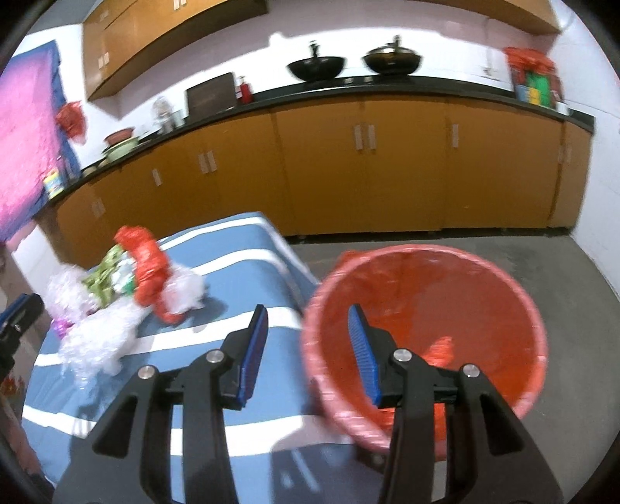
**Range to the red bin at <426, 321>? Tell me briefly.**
The depth of the red bin at <426, 321> is 14 inches.

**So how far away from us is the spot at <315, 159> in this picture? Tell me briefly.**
The spot at <315, 159> has a depth from the camera of 39 inches.

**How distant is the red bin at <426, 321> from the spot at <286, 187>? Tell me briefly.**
The distance of the spot at <286, 187> from the red bin at <426, 321> is about 36 inches.

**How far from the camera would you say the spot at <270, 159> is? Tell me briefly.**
From where the picture was taken, the spot at <270, 159> is about 40 inches away.

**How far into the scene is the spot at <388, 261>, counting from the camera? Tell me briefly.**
The camera is separated from the spot at <388, 261> by 13 inches.

